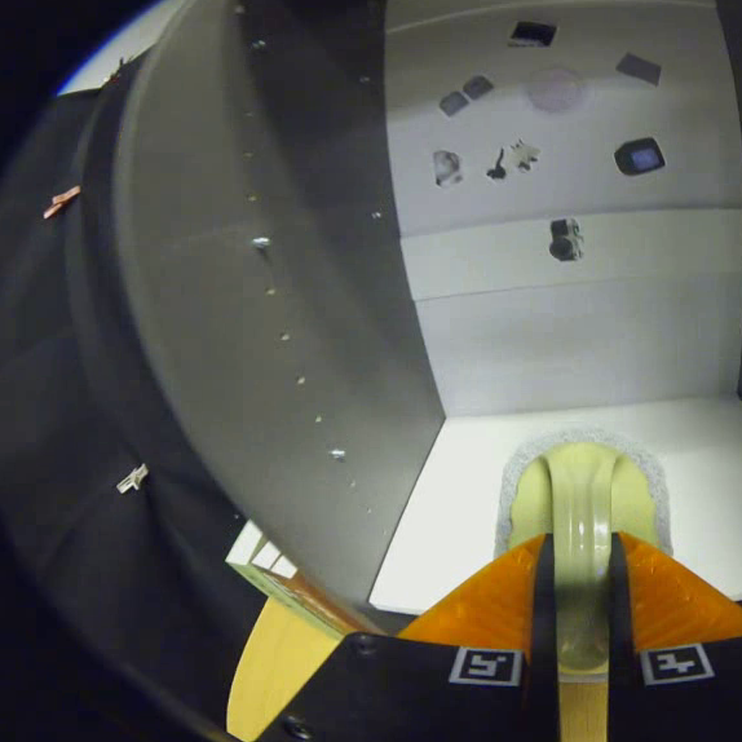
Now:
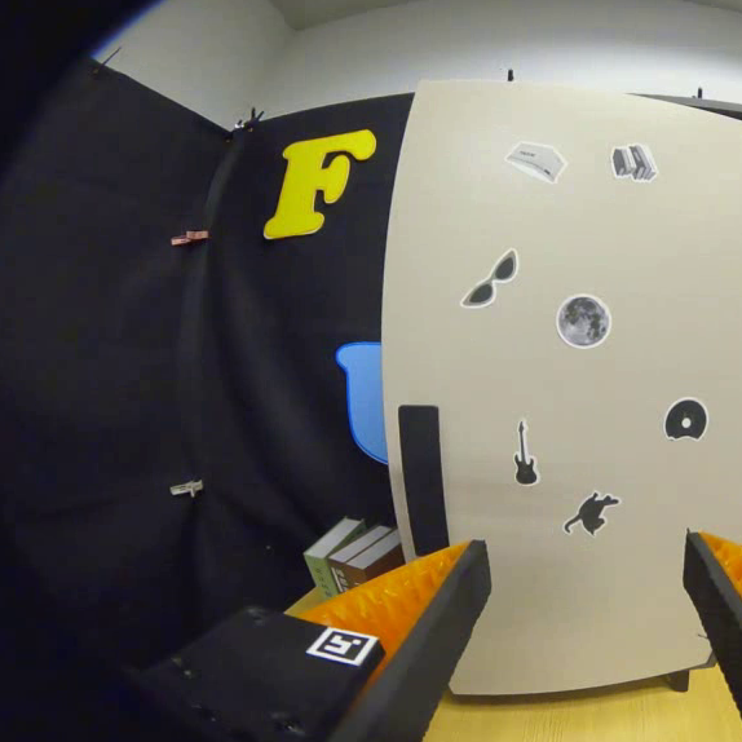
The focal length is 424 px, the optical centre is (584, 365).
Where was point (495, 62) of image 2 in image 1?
out of view
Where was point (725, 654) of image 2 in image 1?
on the gripper
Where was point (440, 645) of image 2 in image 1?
on the gripper
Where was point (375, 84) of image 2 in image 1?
out of view
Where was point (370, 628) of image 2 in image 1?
on the gripper
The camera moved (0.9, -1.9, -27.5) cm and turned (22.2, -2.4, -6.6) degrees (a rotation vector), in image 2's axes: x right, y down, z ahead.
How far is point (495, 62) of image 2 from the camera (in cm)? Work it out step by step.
In image 1: out of view, so can't triangulate
Depth by eye ≈ 80.8 cm
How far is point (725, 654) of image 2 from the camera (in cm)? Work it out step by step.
In image 1: it moves with the camera, so can't triangulate
Depth by eye ≈ 8.8 cm
